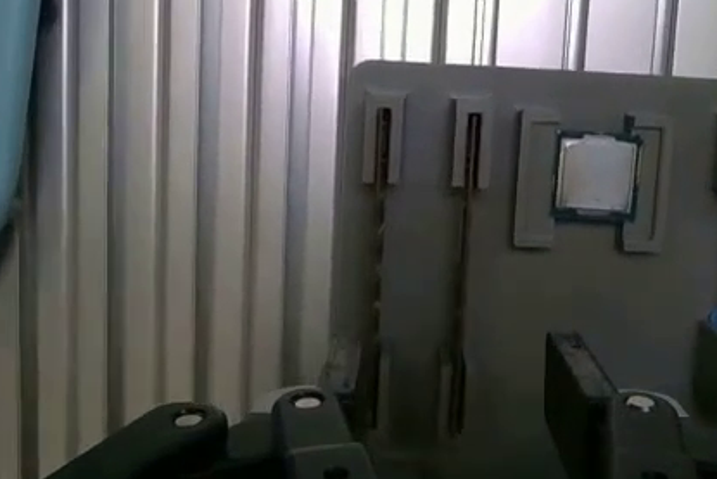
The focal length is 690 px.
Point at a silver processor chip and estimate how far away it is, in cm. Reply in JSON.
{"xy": [598, 175], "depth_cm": 28.4}
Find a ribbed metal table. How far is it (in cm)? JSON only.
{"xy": [199, 0], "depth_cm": 29.4}
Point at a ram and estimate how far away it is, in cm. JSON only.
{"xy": [462, 256], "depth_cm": 29.6}
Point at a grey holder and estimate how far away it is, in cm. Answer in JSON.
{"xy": [579, 310], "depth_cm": 30.2}
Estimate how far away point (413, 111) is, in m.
0.290
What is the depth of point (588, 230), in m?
0.298
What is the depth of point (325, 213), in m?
0.305
